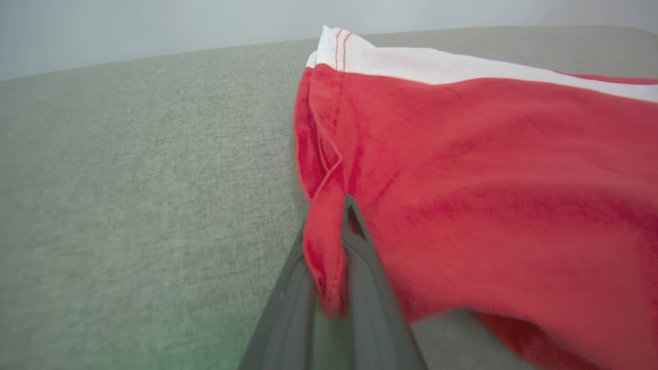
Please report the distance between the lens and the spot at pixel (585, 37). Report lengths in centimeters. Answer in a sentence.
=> I'd say 21.4 cm.
